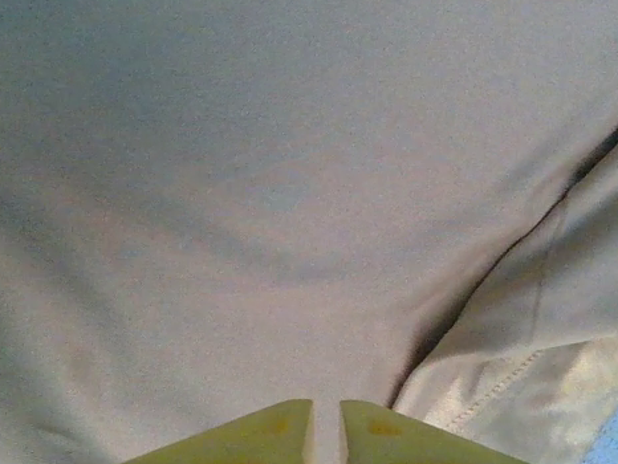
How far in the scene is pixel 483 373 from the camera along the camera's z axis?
0.18 meters

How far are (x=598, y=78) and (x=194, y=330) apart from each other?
14.3 cm

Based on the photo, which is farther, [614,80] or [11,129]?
[614,80]

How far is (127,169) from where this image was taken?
11.3 centimetres

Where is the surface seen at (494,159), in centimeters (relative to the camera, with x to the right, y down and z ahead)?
(5.6, -2.2, 15.5)

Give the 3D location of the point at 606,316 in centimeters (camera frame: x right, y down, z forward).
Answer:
(9.8, 2.8, 16.7)

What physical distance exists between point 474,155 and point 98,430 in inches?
5.10

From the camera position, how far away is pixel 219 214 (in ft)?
0.41

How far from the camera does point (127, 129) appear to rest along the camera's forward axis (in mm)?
110

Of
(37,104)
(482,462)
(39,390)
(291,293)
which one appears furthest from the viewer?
(291,293)

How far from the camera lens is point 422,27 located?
12.6 cm

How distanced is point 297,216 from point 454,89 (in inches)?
2.14

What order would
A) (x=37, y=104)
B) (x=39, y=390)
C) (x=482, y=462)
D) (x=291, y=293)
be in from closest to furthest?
(x=482, y=462), (x=37, y=104), (x=39, y=390), (x=291, y=293)

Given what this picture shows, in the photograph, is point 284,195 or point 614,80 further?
point 614,80

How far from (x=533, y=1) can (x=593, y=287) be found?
9.0 cm

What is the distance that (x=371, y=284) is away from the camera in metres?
0.16

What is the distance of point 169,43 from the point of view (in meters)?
0.10

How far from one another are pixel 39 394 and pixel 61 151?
0.200 feet

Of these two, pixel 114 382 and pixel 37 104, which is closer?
pixel 37 104

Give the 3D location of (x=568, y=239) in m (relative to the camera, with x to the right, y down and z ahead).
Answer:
(0.085, 0.002, 0.166)

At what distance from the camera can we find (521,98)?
5.85 inches

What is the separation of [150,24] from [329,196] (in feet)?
0.20

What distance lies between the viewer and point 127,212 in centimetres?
11.7
